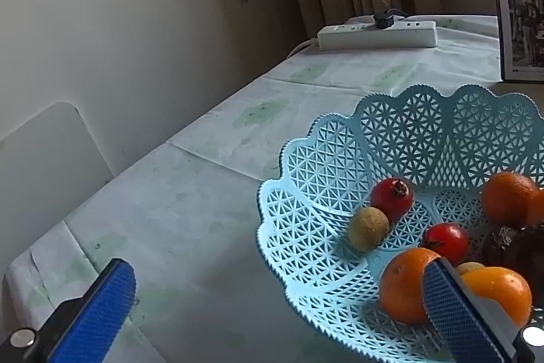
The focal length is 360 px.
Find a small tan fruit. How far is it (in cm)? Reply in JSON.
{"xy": [368, 228], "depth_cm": 20.5}
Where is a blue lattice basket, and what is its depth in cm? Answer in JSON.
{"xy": [436, 141], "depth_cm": 25.4}
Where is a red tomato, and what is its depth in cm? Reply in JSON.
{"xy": [446, 238], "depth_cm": 17.6}
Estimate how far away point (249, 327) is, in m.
0.194
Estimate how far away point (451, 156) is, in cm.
24.8
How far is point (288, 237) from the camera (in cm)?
19.8
